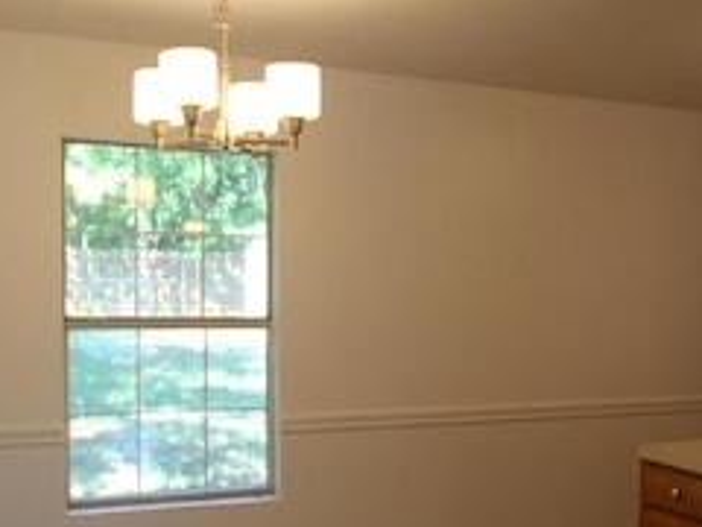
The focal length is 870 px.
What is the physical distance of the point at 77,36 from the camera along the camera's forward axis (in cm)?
351

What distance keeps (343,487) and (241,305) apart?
3.07 ft

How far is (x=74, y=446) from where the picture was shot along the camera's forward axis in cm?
355

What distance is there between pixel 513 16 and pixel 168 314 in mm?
1812

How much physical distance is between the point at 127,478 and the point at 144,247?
96 cm

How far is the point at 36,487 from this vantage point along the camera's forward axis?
11.3 ft

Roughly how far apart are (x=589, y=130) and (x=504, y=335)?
1.12 metres

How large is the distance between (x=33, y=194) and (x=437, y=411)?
197 cm

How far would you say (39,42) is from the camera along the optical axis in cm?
348

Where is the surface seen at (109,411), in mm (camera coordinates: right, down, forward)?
(-989, 621, 3616)

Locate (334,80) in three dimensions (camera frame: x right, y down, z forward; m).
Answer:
(-0.06, -0.78, 3.89)

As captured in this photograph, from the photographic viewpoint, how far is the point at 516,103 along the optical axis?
4.24 meters

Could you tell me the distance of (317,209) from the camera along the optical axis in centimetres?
385

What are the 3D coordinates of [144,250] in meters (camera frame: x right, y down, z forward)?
(-0.84, -0.04, 3.67)

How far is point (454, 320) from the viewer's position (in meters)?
4.10

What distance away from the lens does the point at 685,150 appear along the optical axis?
4614 millimetres

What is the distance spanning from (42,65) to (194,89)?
1.56m

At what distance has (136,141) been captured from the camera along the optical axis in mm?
3589
